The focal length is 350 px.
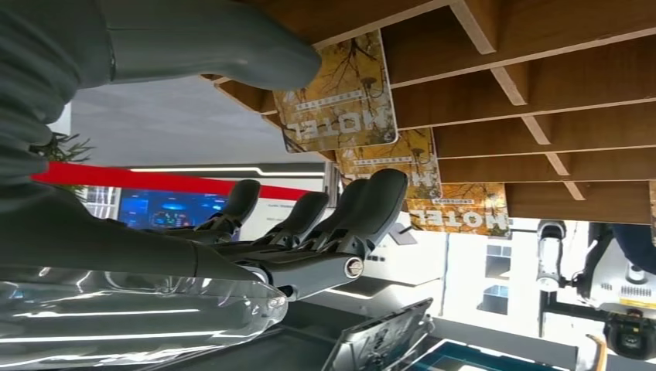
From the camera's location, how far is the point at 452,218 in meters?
0.26

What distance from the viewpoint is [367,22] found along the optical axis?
0.357 feet
